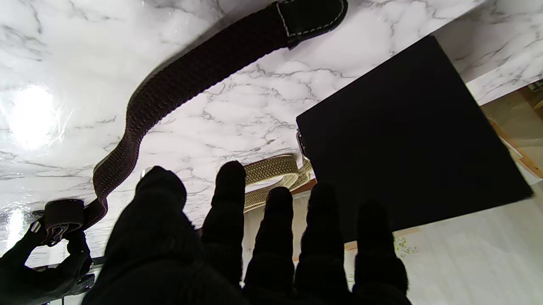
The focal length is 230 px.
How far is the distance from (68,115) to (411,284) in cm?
63.5

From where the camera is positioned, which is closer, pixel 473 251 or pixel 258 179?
pixel 258 179

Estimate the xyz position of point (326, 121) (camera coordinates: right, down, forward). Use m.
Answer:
(0.063, -0.042, 0.244)

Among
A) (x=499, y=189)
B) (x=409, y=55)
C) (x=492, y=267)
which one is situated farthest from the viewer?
(x=492, y=267)

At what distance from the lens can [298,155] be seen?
0.391m

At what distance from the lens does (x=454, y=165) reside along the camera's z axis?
6.92 inches

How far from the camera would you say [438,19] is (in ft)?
0.591

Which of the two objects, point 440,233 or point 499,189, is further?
point 440,233

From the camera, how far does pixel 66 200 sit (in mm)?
320

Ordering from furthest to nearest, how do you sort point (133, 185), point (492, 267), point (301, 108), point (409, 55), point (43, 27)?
point (492, 267) > point (133, 185) > point (301, 108) > point (409, 55) > point (43, 27)

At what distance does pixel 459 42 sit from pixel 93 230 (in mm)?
691

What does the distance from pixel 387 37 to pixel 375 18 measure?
2.9 cm

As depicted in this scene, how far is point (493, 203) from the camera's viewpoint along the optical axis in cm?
16.0

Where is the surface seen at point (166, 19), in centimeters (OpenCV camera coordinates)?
(-5.6, -8.0, 12.9)

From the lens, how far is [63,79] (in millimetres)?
147

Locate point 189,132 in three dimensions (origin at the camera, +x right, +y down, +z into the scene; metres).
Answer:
(-0.081, -0.031, 0.243)

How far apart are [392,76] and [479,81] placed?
0.191 metres

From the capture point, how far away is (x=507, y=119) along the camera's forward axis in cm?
47.7

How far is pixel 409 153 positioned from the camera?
19.5 centimetres

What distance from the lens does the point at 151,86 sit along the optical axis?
161 millimetres

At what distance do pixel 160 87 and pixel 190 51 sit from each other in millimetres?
32

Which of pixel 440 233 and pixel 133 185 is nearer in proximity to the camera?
pixel 133 185

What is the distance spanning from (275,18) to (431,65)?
142 mm
